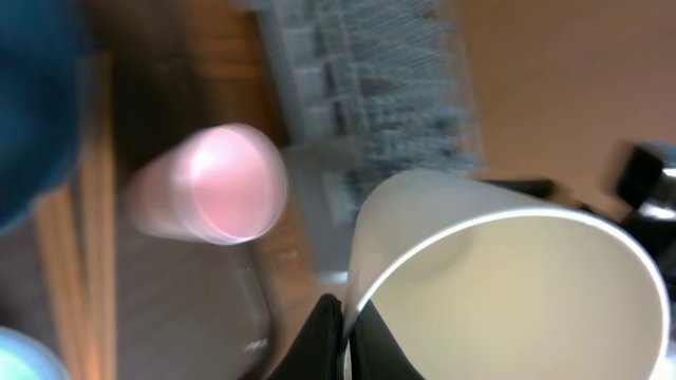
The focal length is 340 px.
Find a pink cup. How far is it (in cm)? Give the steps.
Location: (207, 193)
Endpoints: (206, 130), (206, 240)
Apparent size = 240 - 130 = 110 px
True size ≈ 6.7 cm
Depth = focal length * true size / apparent size = 340 * 6.7 / 110 = 20.7 cm
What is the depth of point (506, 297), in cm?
13.5
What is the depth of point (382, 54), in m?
0.546
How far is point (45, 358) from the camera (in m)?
0.200
